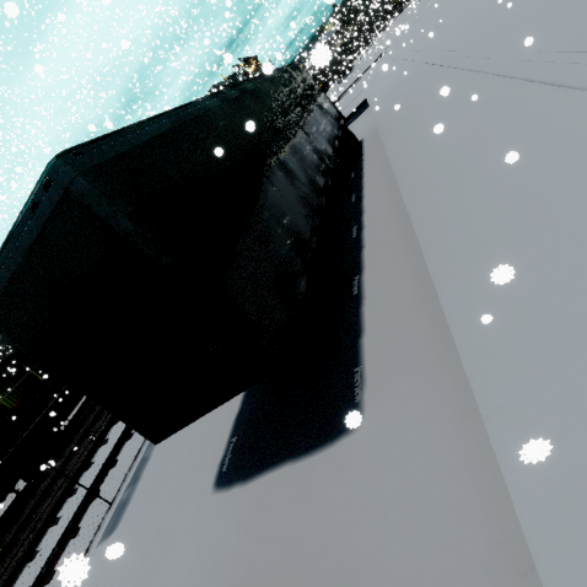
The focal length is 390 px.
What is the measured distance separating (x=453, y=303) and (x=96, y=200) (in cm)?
352

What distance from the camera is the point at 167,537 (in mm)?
5641

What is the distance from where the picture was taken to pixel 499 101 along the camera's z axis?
724cm

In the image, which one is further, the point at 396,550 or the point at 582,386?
the point at 396,550

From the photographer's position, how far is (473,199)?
531cm

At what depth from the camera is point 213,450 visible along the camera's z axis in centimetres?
661

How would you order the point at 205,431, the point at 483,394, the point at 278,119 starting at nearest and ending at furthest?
1. the point at 483,394
2. the point at 205,431
3. the point at 278,119

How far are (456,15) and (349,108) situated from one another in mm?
6799

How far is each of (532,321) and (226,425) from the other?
5.29 meters

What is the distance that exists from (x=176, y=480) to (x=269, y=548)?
338 centimetres

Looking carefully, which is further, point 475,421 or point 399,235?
point 399,235

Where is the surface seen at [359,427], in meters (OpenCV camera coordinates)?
(0.73, 1.52, 4.43)

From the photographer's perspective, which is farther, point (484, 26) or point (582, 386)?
point (484, 26)

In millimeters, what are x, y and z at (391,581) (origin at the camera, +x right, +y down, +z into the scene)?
(732, 2189, 2944)

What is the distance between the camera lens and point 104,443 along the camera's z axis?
10.4 metres

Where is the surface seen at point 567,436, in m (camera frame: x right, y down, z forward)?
(1.61, 0.85, 2.40)

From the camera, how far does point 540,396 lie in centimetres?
270

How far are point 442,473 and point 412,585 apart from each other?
871 millimetres

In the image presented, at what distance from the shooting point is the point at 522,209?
172 inches

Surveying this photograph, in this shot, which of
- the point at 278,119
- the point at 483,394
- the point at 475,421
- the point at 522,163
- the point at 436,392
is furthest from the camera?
the point at 278,119

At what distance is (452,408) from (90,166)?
3.99 metres

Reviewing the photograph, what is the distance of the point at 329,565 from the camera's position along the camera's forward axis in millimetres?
3403

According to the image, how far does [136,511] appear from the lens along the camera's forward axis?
22.4ft
